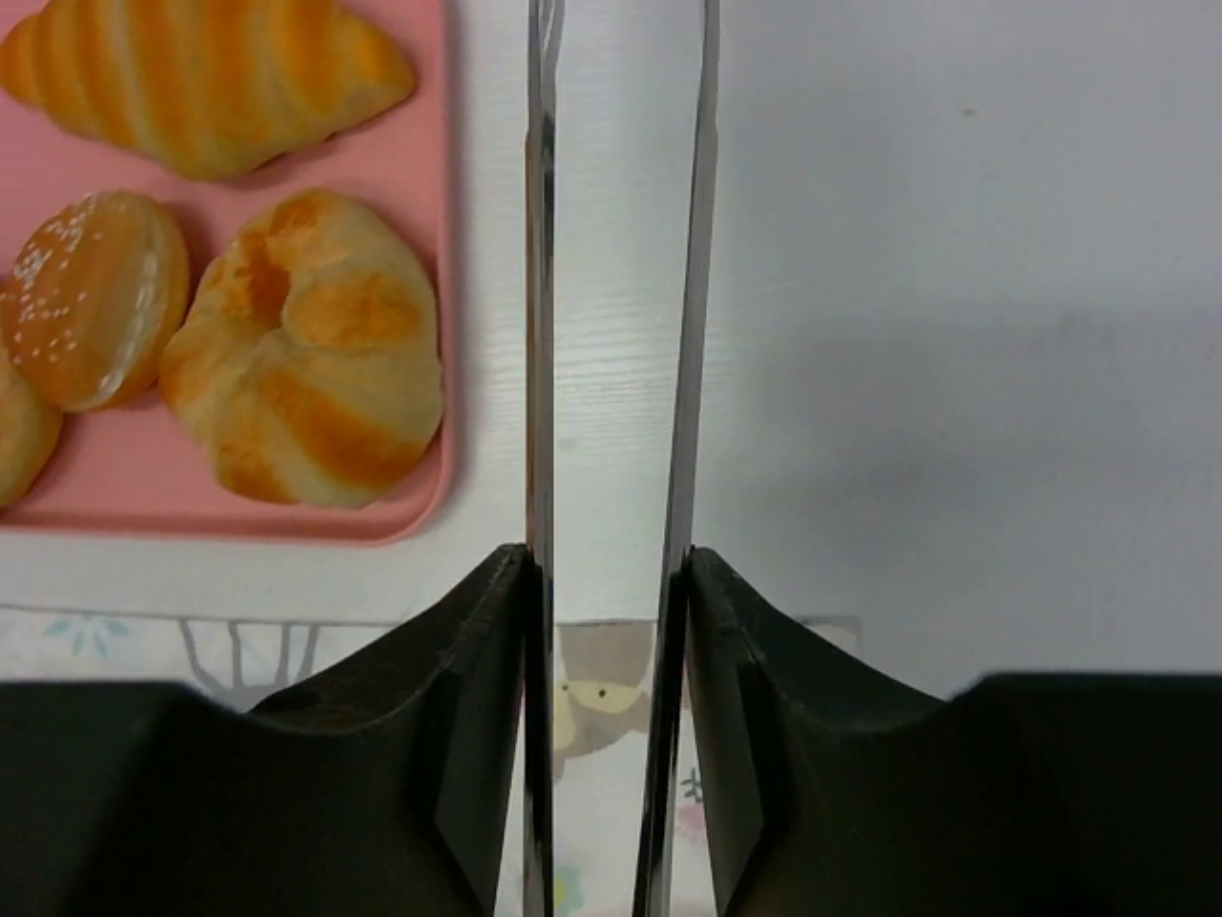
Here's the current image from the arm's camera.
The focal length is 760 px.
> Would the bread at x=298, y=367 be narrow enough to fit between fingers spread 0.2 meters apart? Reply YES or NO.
YES
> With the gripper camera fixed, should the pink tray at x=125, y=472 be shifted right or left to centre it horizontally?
Right
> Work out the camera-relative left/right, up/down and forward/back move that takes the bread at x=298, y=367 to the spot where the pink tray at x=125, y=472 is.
Left: 0.100 meters / down: 0.034 meters / forward: 0.070 meters
